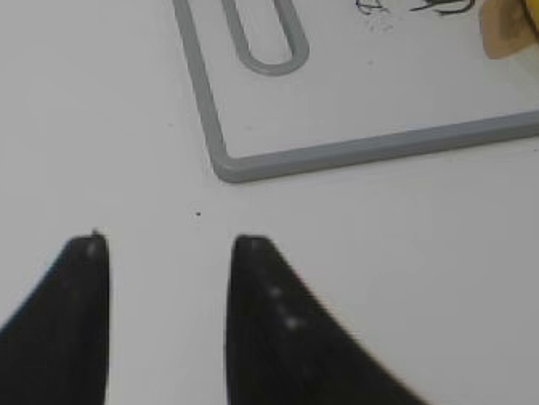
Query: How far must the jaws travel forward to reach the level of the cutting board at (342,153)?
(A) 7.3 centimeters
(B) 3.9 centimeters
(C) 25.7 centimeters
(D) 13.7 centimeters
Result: (C)
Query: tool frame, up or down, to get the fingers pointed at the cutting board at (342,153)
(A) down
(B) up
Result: (A)
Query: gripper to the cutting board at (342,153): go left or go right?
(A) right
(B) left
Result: (A)
